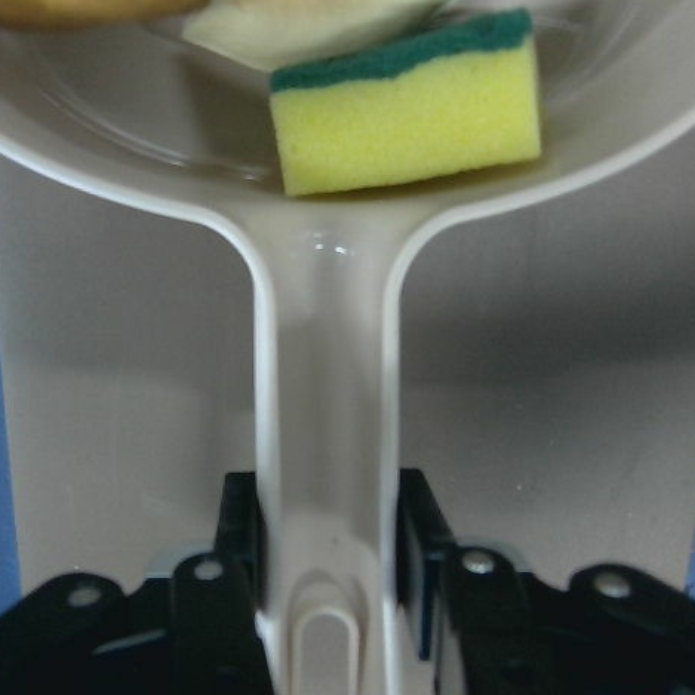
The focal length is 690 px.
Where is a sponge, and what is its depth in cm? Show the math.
Pixel: (433, 102)
Edges: (277, 129), (537, 81)
Apparent size = √((537 - 277)² + (129 - 81)²) = 264 px
True size ≈ 5.6 cm
Depth = focal length × true size / apparent size = 690 × 5.6 / 264 = 14.6 cm
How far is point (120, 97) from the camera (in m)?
0.186
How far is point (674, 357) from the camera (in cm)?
21.9
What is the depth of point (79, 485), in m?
0.226
